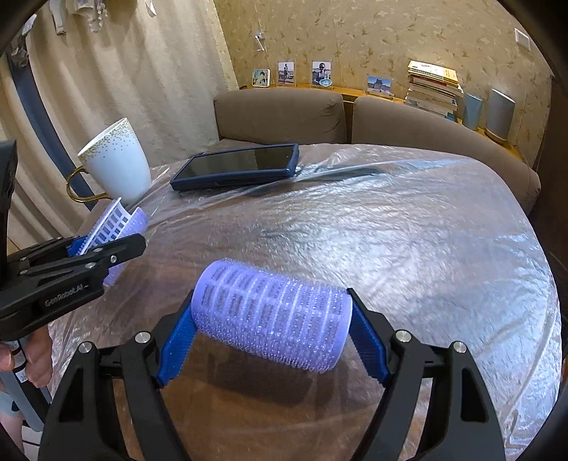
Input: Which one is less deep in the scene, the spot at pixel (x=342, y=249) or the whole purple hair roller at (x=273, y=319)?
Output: The whole purple hair roller at (x=273, y=319).
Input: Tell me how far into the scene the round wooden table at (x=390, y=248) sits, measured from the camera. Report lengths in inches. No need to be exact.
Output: Approx. 6 in.
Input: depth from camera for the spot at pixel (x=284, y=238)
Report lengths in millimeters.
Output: Approx. 190 mm.
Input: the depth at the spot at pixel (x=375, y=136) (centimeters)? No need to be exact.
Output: Approx. 84 cm.
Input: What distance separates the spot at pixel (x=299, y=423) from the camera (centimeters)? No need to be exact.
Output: Approx. 10 cm.
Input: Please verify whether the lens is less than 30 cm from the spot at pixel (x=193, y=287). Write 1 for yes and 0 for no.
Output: 1
